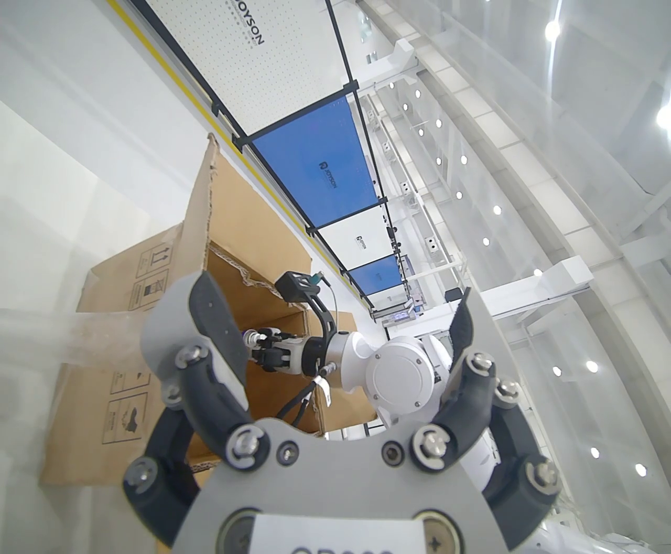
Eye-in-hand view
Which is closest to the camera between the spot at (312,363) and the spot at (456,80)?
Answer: In the comparison between the spot at (312,363) and the spot at (456,80), the closer to the camera is the spot at (312,363).
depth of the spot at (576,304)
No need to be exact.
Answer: The camera is separated from the spot at (576,304) by 4.9 metres.
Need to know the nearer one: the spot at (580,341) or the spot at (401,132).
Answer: Depth-wise, of the spot at (580,341) and the spot at (401,132), the nearer is the spot at (580,341).
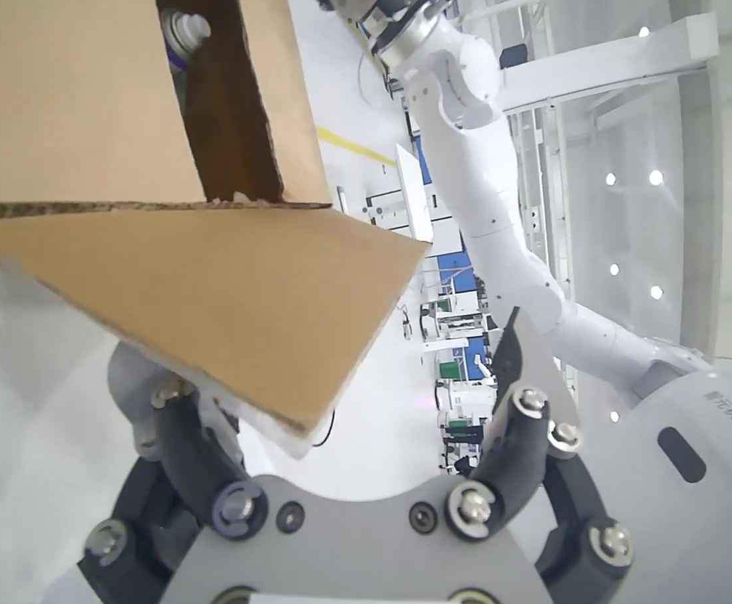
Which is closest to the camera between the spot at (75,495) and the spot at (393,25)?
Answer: In the comparison between the spot at (75,495) and the spot at (393,25), the closer to the camera is the spot at (75,495).
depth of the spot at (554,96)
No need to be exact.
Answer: The camera is separated from the spot at (554,96) by 4.4 metres.
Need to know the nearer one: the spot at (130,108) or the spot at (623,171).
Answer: Depth-wise, of the spot at (130,108) and the spot at (623,171), the nearer is the spot at (130,108).
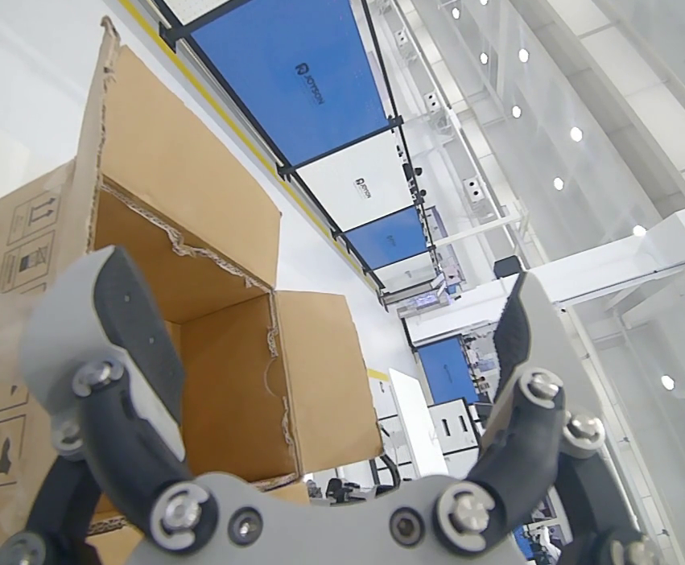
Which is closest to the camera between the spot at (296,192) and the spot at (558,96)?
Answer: In the comparison between the spot at (296,192) and the spot at (558,96), the closer to the camera is the spot at (296,192).
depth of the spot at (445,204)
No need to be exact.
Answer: The camera is separated from the spot at (445,204) by 6.9 metres.
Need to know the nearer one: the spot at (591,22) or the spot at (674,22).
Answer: Depth-wise, of the spot at (591,22) and the spot at (674,22), the nearer is the spot at (674,22).
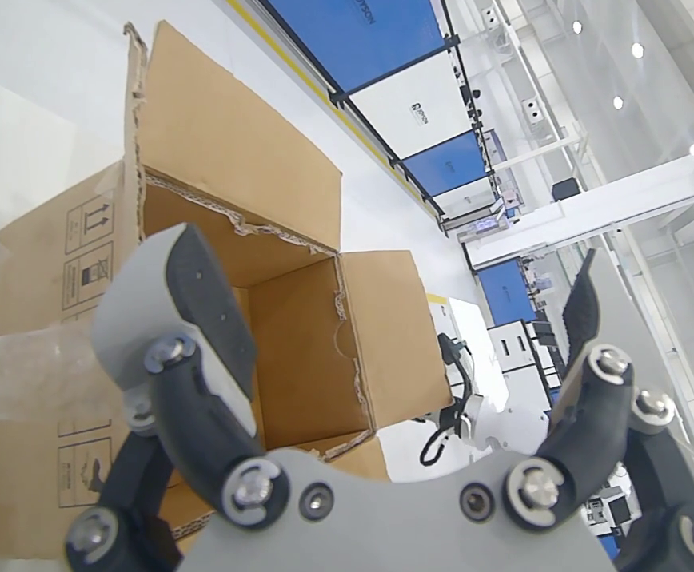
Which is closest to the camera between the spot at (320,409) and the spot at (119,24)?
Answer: In the comparison between the spot at (320,409) and the spot at (119,24), the closer to the camera is the spot at (320,409).
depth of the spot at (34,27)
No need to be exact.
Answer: The camera is separated from the spot at (34,27) by 1.0 metres.
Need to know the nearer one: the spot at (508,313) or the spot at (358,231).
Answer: Depth-wise, of the spot at (508,313) and the spot at (358,231), the nearer is the spot at (358,231).
